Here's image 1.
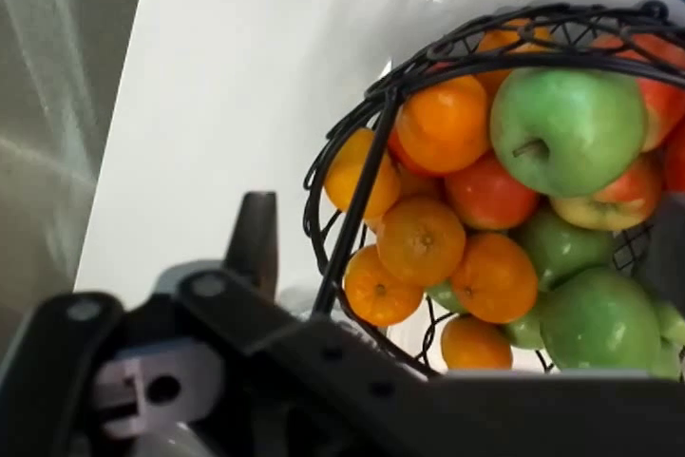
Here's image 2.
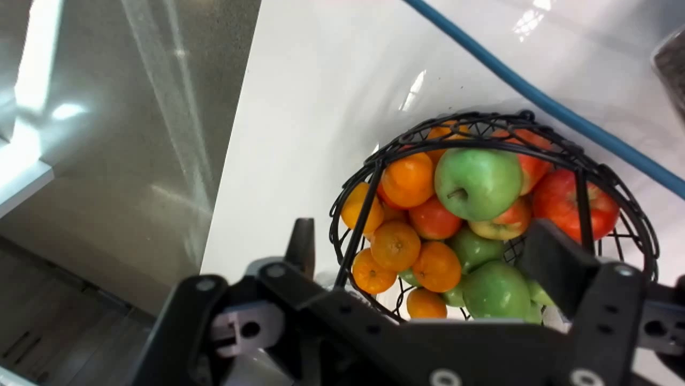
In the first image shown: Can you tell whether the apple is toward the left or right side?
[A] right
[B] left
A
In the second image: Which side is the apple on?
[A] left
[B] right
B
